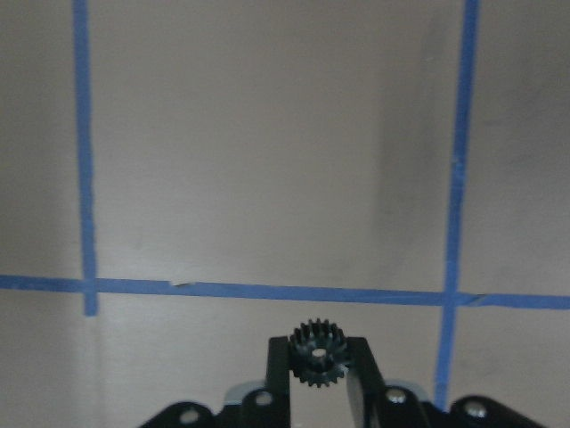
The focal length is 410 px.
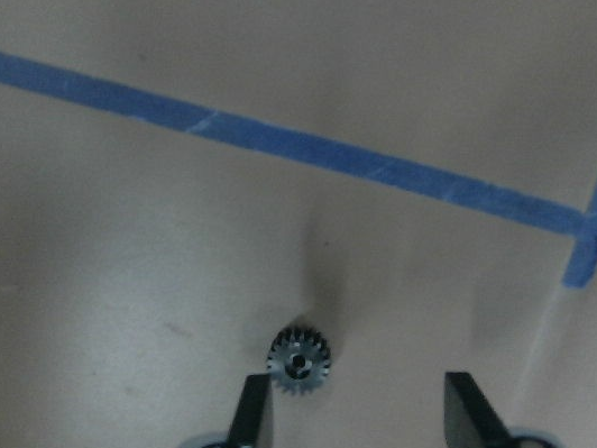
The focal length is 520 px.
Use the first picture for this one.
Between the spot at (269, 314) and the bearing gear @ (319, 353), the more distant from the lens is the spot at (269, 314).
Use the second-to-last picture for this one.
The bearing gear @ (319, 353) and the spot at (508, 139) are 20.6cm apart.
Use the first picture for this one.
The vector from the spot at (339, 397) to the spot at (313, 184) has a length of 15.4cm.
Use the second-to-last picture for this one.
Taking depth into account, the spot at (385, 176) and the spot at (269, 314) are 12.2cm apart.
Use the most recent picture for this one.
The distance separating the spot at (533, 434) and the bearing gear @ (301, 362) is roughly 9.0cm.
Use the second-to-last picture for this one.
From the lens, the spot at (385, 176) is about 27.4cm away.
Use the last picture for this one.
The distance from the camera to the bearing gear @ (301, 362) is 19.3cm.
